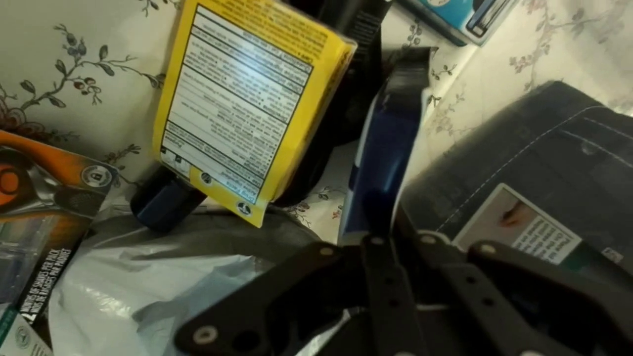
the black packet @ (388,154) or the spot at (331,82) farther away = the spot at (331,82)
